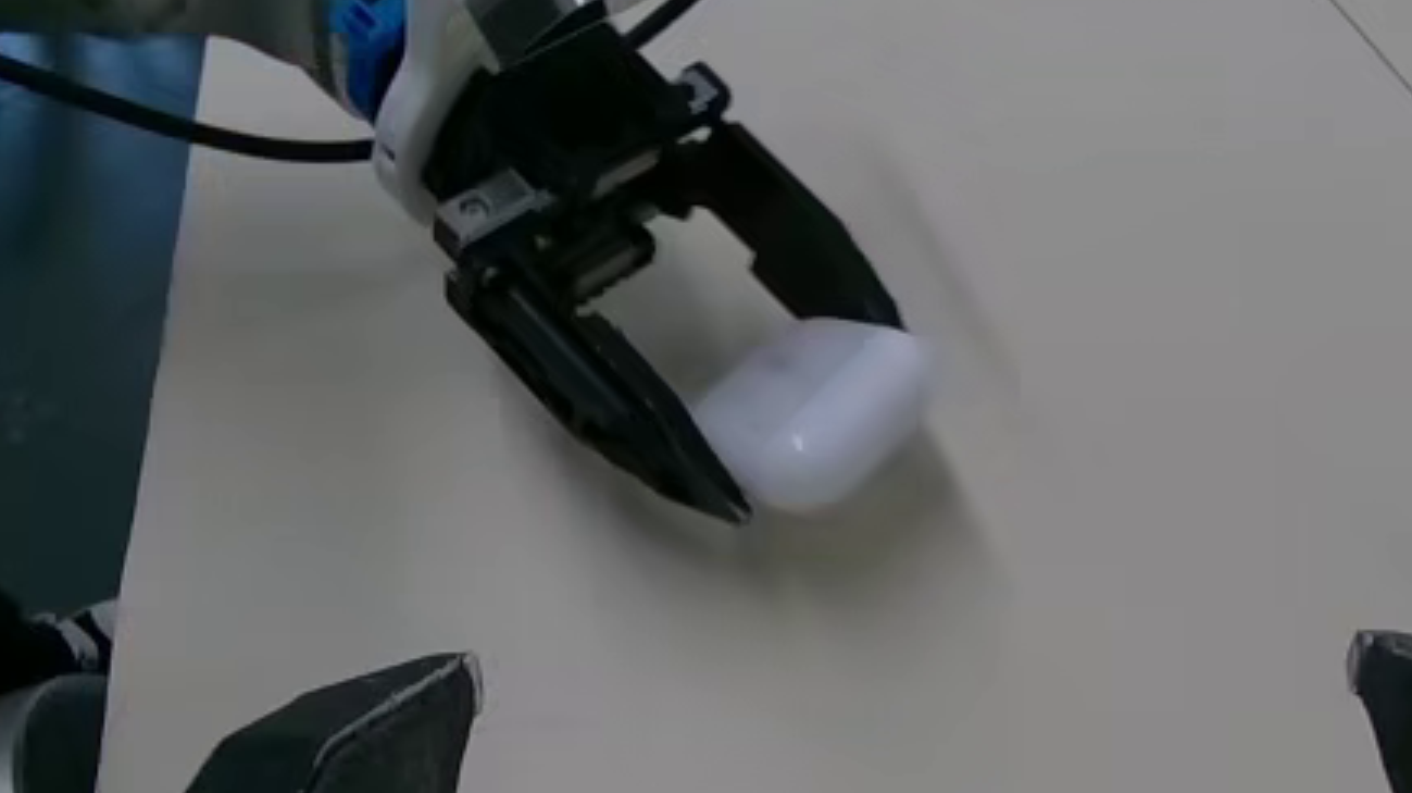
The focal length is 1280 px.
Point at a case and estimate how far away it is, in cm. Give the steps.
Location: (829, 409)
Edges: (732, 474), (917, 339)
Apparent span = √((917 - 732)² + (474 - 339)²) = 229 px
Real span ≈ 5.2 cm
Depth = focal length × real span / apparent span = 1280 × 5.2 / 229 = 29.1 cm
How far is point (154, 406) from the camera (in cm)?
34.1
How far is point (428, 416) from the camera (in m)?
0.333
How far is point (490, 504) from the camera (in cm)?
31.5
